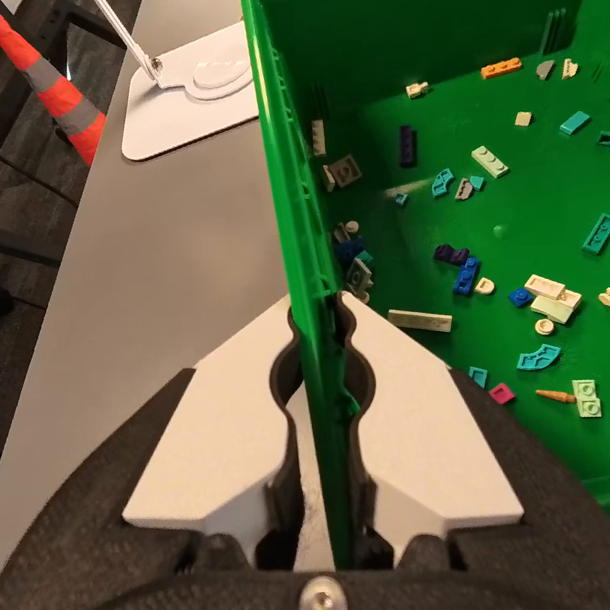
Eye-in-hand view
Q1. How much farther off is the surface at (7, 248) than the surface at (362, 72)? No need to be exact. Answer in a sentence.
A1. The surface at (7, 248) sits deeper in the scene than the surface at (362, 72), by 0.99m.

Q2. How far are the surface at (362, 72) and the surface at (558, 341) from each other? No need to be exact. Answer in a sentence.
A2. Going straight from the surface at (362, 72) to the surface at (558, 341) covers 0.21m.

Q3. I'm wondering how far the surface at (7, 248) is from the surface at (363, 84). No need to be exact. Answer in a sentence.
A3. From the surface at (363, 84) to the surface at (7, 248) it is 1.35m.

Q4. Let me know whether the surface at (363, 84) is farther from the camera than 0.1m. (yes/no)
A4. Yes.

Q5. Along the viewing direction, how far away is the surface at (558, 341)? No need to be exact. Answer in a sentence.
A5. From where the picture was taken, the surface at (558, 341) is about 0.18m away.

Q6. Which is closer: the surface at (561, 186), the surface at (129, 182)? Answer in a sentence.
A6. Checking the surface at (561, 186) against the surface at (129, 182), the one with less depth is the surface at (561, 186).

